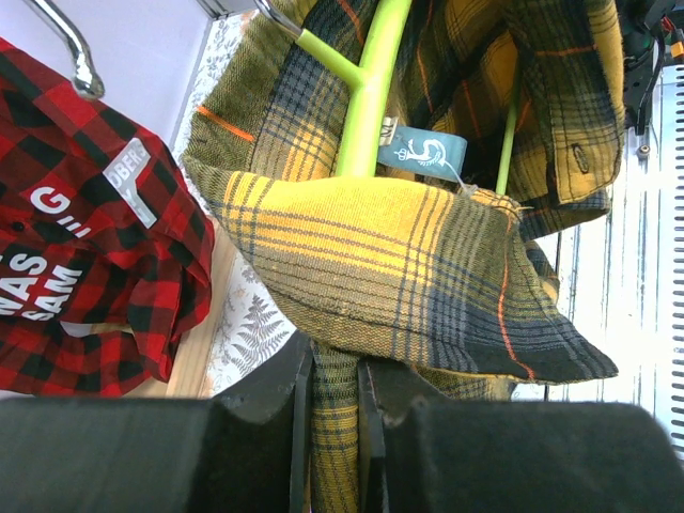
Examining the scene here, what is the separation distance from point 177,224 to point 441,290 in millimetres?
424

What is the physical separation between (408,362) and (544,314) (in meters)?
0.061

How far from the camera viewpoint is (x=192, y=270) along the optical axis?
1.634ft

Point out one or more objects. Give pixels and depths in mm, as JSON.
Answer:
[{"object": "shirt", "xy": [363, 257], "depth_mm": 92}]

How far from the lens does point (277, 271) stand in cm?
9.4

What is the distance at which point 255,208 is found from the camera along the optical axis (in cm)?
9.3

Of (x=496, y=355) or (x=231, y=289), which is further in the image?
(x=231, y=289)

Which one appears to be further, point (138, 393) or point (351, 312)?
point (138, 393)

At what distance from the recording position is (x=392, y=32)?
0.120 m

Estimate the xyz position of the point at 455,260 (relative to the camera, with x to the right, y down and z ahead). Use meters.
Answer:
(0.028, 0.000, 0.103)

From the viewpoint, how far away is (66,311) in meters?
0.591

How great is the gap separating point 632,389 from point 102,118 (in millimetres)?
577

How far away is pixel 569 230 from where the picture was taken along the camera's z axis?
0.461 m

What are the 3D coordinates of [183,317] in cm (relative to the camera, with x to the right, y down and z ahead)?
(-22.3, 7.7, 57.2)

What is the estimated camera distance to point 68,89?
0.373m

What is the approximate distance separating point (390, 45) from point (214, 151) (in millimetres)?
59

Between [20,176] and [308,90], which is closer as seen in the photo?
[308,90]

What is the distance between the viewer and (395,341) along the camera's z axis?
0.093m
